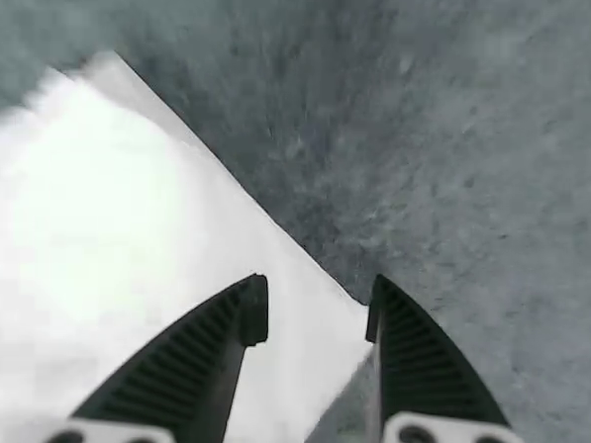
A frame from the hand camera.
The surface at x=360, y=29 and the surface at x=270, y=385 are 5.9 inches apart.
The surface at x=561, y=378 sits 7.8 inches from the camera.
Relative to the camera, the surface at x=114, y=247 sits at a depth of 7.1 inches.
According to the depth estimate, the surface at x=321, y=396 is 7.3 inches from the camera.
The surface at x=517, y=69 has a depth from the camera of 7.3 inches.
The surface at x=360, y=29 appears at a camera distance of 7.2 inches.
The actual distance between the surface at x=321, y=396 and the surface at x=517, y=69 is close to 6.1 inches.
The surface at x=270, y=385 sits 7.3 inches from the camera.
